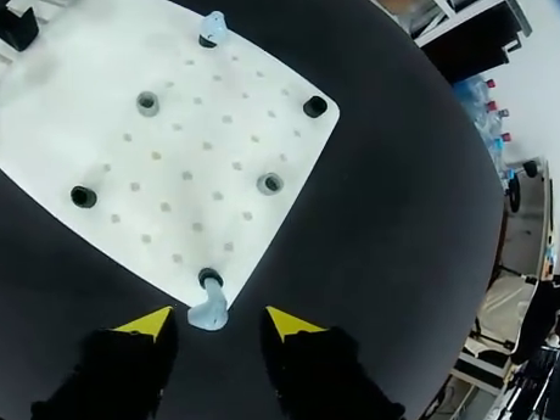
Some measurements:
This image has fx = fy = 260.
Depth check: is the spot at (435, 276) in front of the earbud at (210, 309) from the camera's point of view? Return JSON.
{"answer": false}
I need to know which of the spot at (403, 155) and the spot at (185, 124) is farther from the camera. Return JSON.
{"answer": "spot at (403, 155)"}
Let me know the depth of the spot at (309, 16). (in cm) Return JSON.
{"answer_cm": 17.1}
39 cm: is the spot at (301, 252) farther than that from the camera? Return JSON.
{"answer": false}
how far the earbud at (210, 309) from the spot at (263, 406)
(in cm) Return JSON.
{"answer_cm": 11.6}
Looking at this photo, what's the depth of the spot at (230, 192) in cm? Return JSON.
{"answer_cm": 13.8}
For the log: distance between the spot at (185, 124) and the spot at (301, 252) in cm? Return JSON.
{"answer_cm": 10.2}
